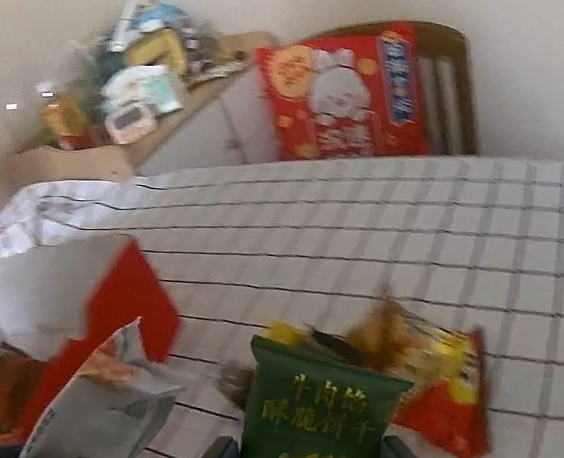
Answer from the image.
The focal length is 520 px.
Measured from the camera, the spot at pixel (214, 124) is 1.031 m away.
From the lens, the spot at pixel (342, 117) is about 1.114 m away.
Along the camera's viewing axis, the spot at pixel (362, 39) is 1.066 m out.
The spot at pixel (244, 215) has a depth from the camera of 0.621 m.
From where the picture was taken, the spot at pixel (410, 105) is about 1.091 m away.
